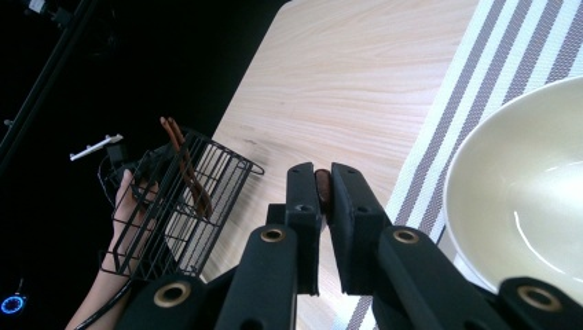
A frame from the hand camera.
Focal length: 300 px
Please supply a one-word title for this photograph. Tabletop
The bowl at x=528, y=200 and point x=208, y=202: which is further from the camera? Point x=208, y=202.
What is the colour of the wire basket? Black
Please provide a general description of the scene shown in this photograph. A dark gripper extends over a light wood-grain tabletop, with a pale bowl resting on a striped mat to the right. On the left, a hand is at a black wire basket that holds slender brown items. The area beyond the table is very dark.
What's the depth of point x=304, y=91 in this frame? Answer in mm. 475 mm.
